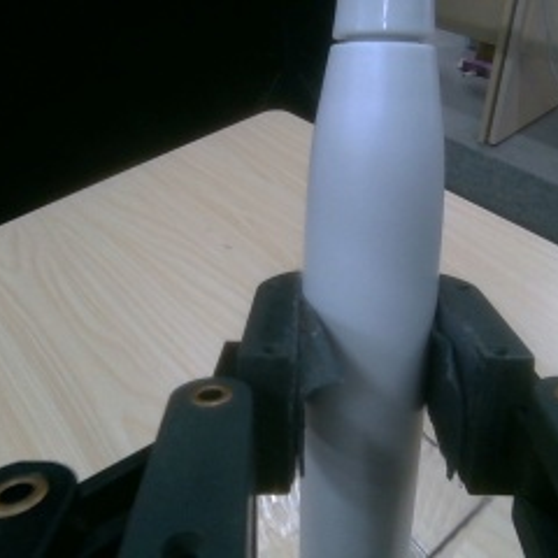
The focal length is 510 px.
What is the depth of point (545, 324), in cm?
37.4
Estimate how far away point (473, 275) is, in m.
0.412
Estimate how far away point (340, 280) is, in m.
0.086
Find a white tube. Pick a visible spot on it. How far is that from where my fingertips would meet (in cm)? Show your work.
Where the fingertips would meet: pixel (355, 308), depth ≈ 11.2 cm
White tube: pixel (375, 163), depth ≈ 8.0 cm
Forward = object depth − fingertip depth = 8.0 − 11.2 = -3.2 cm
Right of the fingertips ≈ 0.1 cm
Down from the fingertips ≈ -2.5 cm
Straight-line distance = √(forward² + right² + down²) = √((-3.2)² + 0.1² + (-2.5)²) = 4.1 cm
